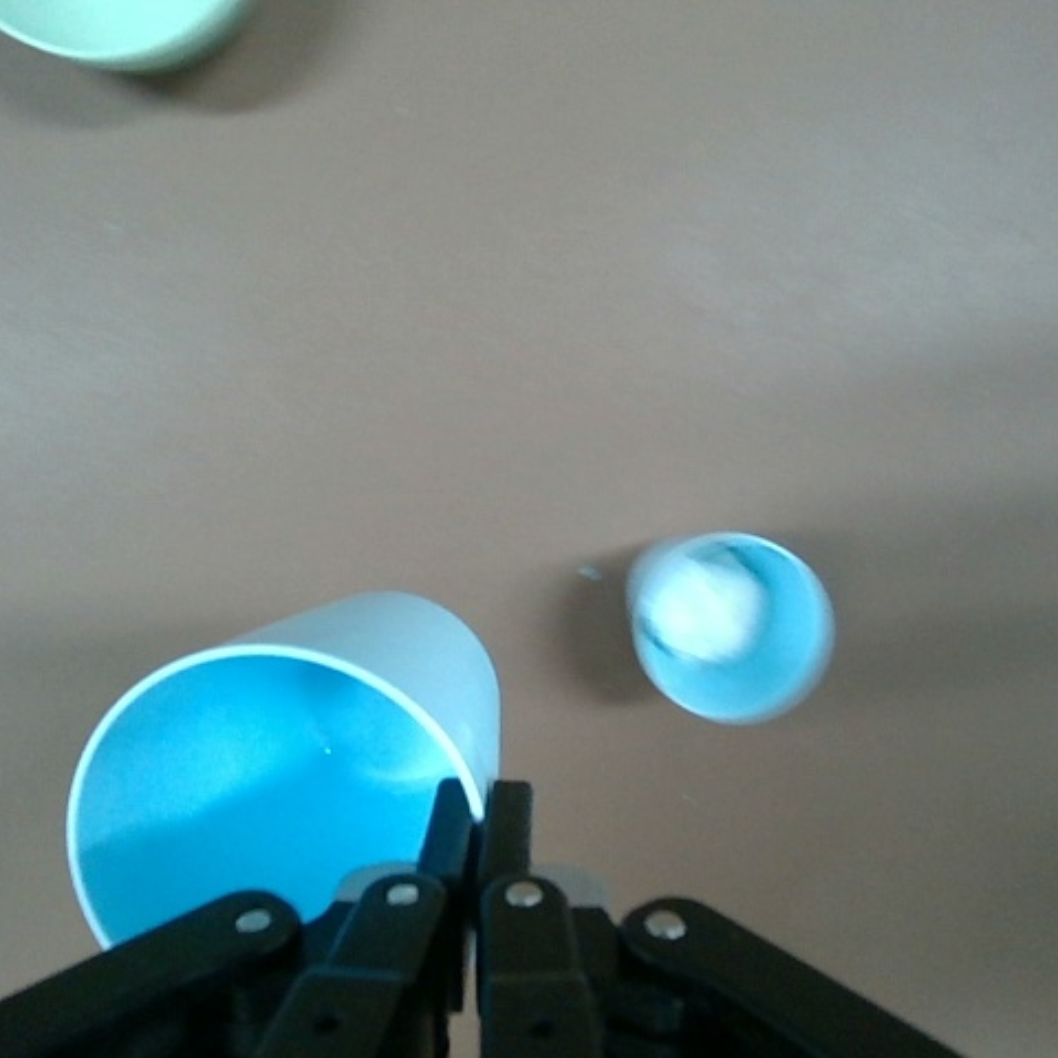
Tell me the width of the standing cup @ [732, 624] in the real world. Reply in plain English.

Around 8.8 cm across.

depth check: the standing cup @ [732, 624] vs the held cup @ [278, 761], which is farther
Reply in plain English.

That's the standing cup.

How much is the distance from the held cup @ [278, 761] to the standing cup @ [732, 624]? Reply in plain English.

About 25.1 cm.

